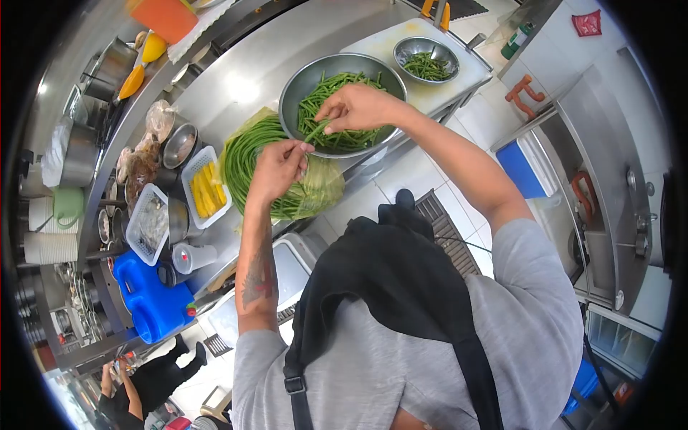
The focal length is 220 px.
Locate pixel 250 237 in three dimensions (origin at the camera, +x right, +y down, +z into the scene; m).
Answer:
(-0.147, 0.023, 0.329)

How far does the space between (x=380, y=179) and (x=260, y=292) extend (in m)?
1.139

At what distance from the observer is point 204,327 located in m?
1.618

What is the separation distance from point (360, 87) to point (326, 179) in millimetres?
300

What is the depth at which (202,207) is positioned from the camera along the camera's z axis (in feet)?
1.828

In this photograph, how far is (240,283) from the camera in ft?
1.154

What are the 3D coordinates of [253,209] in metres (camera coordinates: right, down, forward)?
(-0.136, -0.021, 0.317)

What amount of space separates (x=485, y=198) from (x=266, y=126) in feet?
1.886

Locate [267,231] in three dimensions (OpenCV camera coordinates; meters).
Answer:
(-0.127, 0.015, 0.353)

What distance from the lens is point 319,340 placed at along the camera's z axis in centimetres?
23.8

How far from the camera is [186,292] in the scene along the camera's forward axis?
61.7 cm

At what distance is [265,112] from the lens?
0.587 metres

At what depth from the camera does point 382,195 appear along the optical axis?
1.385m

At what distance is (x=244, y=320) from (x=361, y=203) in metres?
1.151

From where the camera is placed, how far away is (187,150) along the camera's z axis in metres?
0.604

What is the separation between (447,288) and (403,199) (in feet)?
3.720

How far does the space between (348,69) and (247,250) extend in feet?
1.747

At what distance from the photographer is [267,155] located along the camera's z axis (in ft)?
1.043
